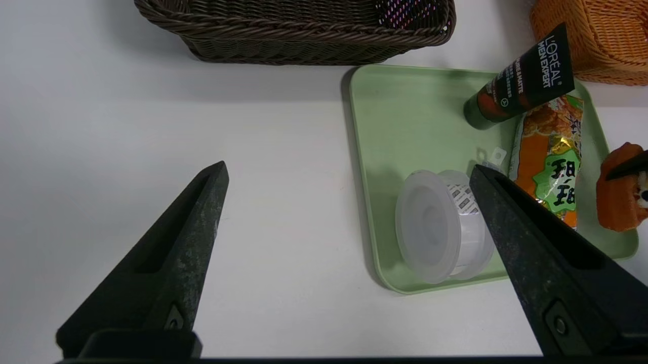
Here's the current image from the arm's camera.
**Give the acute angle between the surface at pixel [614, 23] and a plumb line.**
roughly 81 degrees

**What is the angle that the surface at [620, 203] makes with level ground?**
roughly 83 degrees

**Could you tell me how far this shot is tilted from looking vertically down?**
roughly 22 degrees

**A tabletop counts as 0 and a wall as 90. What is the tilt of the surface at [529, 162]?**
roughly 74 degrees

